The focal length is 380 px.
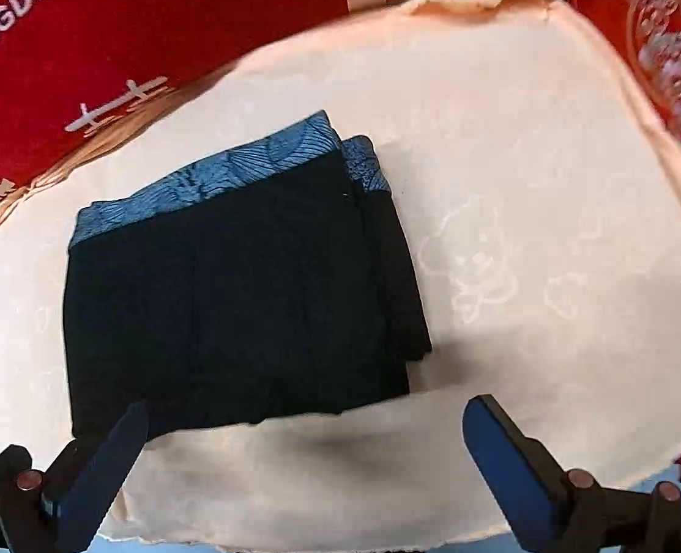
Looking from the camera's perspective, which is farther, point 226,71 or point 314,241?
point 226,71

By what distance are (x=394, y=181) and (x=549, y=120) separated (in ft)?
0.547

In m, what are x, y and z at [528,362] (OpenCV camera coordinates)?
(0.144, 0.064, 0.259)

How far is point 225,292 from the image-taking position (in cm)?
25.1

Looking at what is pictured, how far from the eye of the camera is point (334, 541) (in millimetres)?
269

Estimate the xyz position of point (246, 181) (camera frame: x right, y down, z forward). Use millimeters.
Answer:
(-68, -70, 267)

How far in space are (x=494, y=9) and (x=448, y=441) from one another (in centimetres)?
44.7

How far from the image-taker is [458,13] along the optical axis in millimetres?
337

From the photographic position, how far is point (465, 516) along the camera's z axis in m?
0.248

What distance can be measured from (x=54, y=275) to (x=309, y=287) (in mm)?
413

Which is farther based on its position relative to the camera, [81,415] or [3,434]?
[3,434]

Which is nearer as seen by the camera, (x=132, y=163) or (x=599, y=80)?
(x=599, y=80)

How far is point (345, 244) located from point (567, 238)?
0.187m

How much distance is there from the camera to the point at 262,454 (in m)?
0.294

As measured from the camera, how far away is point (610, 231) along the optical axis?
0.855ft

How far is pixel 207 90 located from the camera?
40.0 cm

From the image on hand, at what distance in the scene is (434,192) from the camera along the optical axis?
0.307 m
